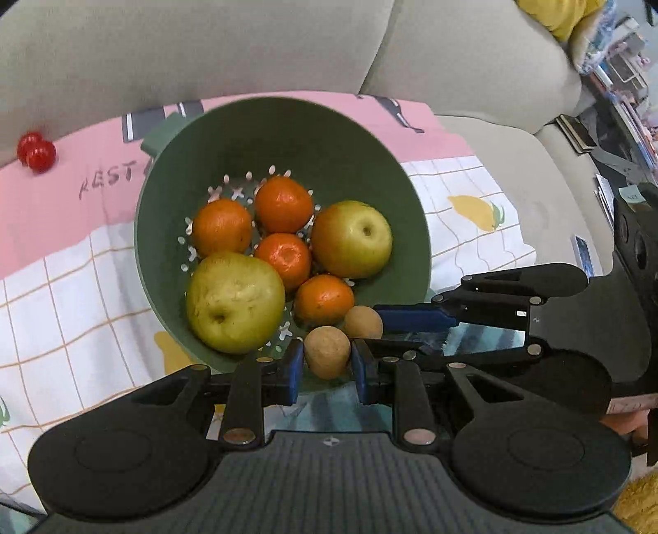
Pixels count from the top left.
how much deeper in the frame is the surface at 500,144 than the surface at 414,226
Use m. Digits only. 0.286
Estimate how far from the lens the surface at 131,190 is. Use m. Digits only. 0.199
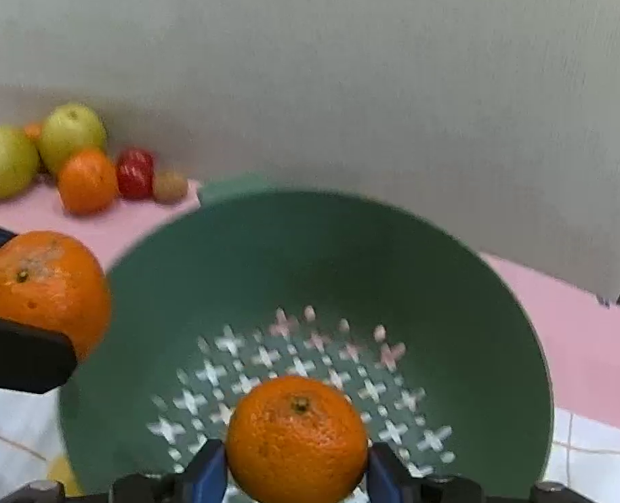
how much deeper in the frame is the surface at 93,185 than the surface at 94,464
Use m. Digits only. 0.174
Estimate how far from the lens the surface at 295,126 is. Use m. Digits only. 0.373
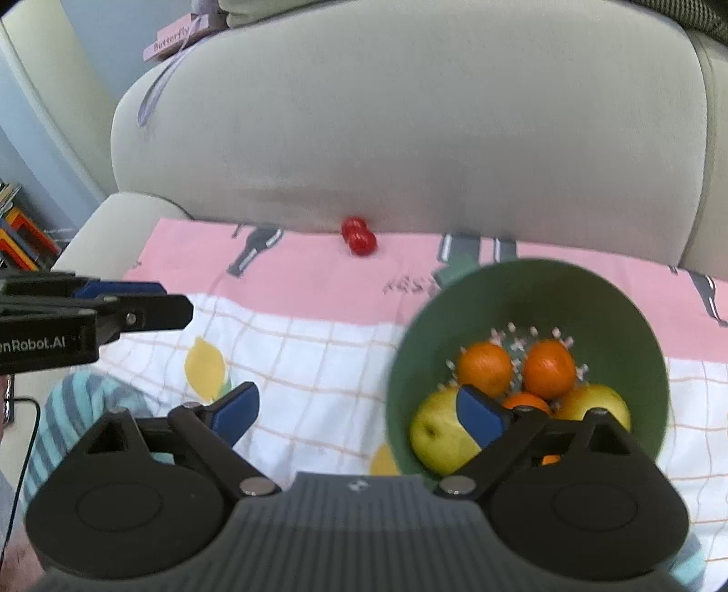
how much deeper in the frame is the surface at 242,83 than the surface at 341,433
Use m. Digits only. 0.085
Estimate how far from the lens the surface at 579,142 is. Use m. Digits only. 0.251
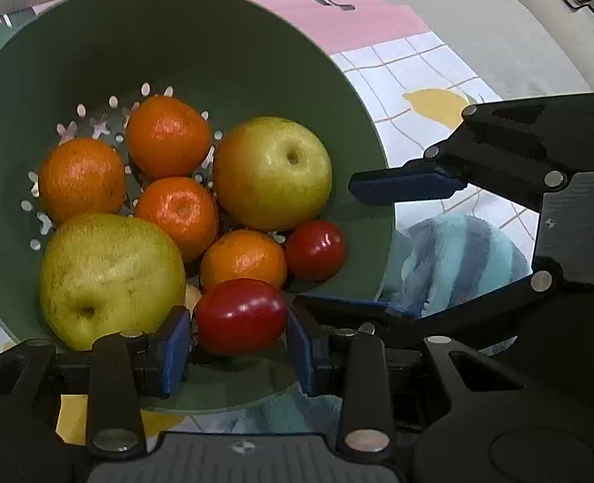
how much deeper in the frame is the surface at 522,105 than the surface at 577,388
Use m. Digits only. 0.065
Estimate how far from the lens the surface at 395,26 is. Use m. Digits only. 0.365
